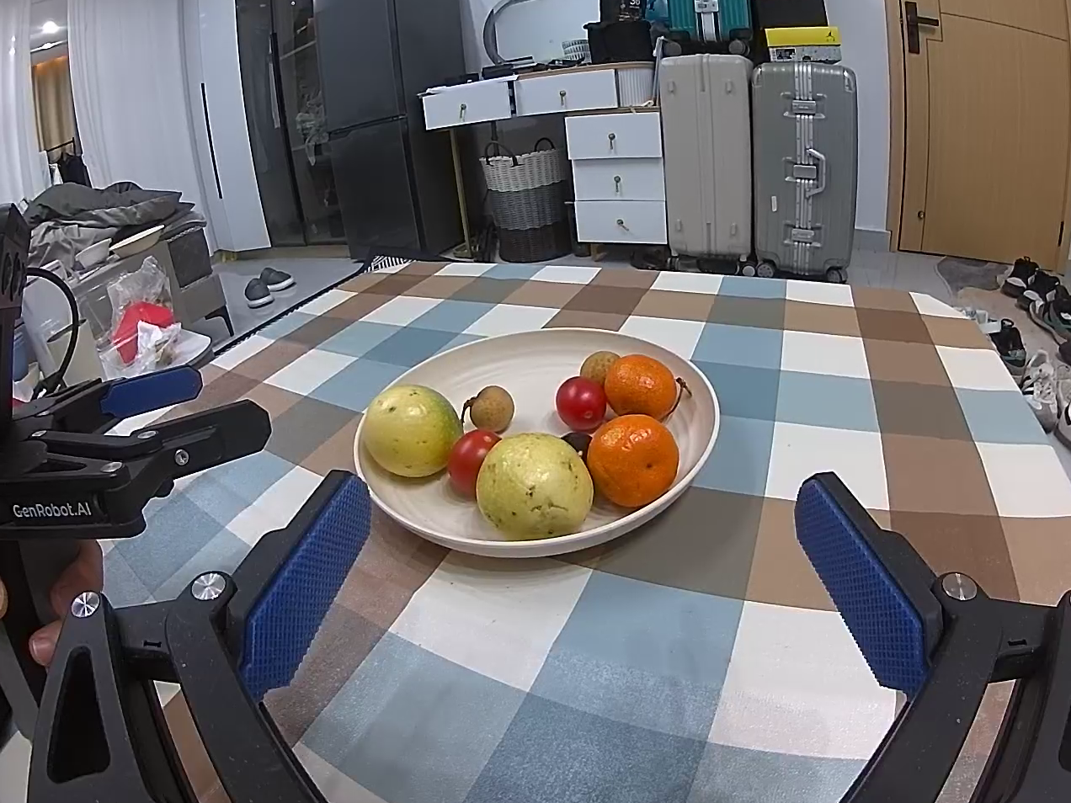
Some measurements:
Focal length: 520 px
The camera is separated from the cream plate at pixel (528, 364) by 41 cm.
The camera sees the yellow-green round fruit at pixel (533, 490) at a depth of 22 cm.
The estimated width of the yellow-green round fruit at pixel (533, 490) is 6 cm.
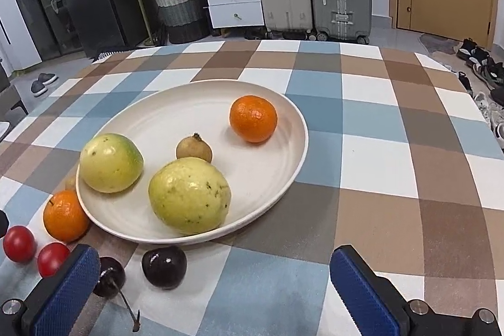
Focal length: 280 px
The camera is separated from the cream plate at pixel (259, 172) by 26 cm.
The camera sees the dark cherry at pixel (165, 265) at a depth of 18 cm.
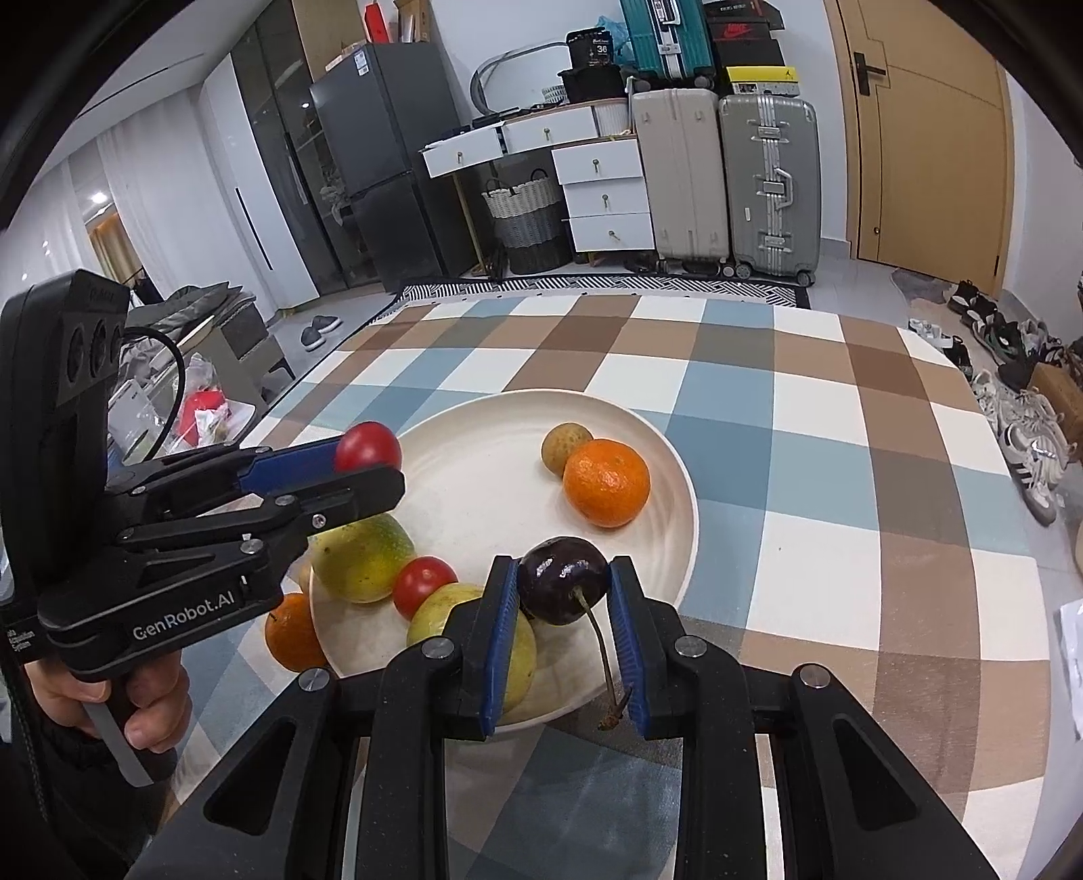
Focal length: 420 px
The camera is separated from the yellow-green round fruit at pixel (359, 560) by 20 cm.
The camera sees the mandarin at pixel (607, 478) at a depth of 21 cm.
